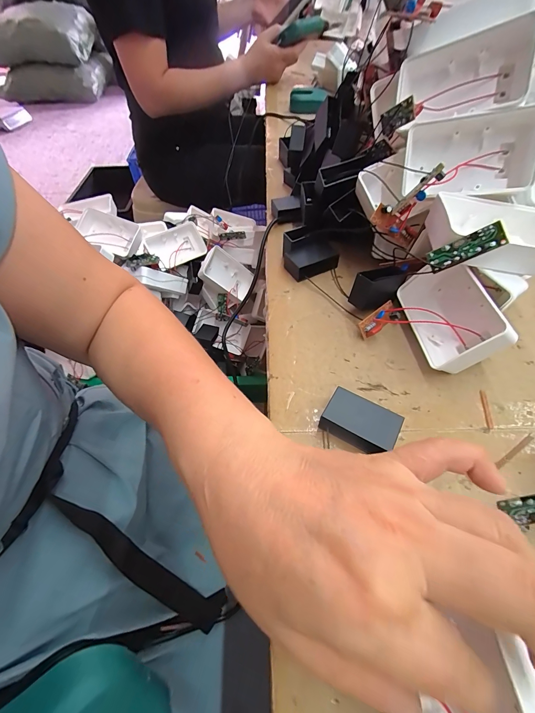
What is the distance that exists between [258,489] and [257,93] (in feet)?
5.508

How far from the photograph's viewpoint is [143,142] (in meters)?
0.886

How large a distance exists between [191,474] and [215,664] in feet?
1.043

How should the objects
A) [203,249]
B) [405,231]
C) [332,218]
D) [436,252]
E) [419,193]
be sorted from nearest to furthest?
[436,252]
[419,193]
[405,231]
[332,218]
[203,249]

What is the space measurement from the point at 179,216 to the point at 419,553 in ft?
2.045

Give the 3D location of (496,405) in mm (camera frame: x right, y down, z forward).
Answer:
(170, 36, 231)

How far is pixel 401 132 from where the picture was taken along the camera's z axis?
0.266m

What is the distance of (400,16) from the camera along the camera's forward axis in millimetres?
252

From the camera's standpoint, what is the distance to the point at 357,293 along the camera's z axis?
29.3 centimetres

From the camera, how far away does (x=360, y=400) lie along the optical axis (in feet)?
0.712

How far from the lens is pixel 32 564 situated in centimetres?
24.2

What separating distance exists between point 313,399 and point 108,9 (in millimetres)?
901

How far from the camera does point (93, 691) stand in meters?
0.115

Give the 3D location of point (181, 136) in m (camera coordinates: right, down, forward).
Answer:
(-0.235, -0.600, 0.851)

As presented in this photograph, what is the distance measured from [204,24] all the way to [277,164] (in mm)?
525

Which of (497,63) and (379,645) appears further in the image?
(497,63)

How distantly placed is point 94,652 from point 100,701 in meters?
0.015

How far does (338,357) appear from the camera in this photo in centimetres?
25.8

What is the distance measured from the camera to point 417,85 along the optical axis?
268mm

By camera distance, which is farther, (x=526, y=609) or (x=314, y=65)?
(x=314, y=65)

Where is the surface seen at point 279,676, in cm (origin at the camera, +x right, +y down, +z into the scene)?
(0.6, 15.5, 15.1)

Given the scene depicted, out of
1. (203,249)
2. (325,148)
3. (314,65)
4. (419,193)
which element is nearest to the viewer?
(419,193)

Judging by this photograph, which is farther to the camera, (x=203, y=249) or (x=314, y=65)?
(x=314, y=65)
